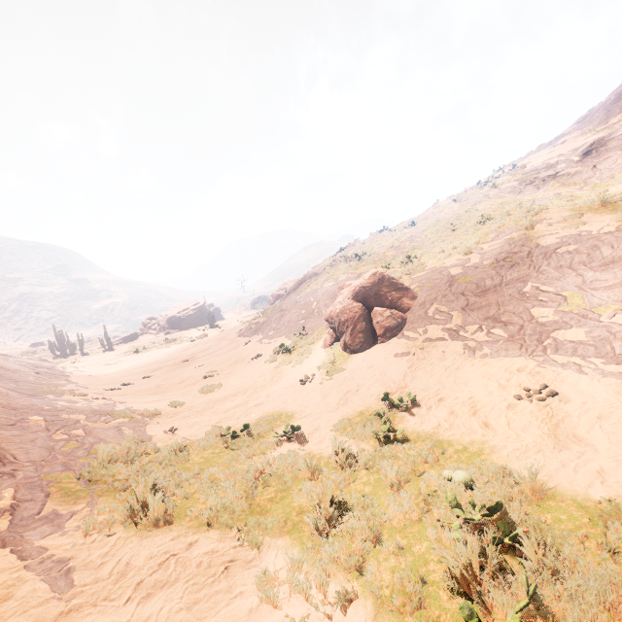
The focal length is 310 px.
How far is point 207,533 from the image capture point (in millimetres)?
4594

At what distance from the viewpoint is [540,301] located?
8773 millimetres

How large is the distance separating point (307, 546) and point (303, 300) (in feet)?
54.3

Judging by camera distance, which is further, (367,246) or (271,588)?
(367,246)

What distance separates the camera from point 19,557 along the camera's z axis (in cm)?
390

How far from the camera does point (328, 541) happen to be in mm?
4273

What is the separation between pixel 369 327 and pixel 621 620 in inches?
373

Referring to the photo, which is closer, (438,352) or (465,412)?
(465,412)

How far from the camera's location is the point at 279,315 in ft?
71.1

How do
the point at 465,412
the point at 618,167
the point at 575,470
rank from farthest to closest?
the point at 618,167, the point at 465,412, the point at 575,470

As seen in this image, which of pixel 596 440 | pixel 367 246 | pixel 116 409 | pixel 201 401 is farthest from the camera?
pixel 367 246

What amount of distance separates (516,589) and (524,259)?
389 inches

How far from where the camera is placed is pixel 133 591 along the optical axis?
11.9 feet

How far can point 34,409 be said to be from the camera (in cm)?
802

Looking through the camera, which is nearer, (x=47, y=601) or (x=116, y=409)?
(x=47, y=601)

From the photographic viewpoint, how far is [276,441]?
741 cm

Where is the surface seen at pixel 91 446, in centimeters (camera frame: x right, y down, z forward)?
(-472, 292, 670)

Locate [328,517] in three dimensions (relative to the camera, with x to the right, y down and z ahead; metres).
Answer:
(0.27, 3.05, 4.59)

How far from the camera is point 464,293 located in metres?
11.0

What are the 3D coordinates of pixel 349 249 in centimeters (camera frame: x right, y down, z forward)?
(342, -550, 2770)

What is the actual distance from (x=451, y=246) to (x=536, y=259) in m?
5.55

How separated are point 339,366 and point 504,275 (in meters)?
6.42

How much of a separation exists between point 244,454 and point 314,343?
8.06 metres
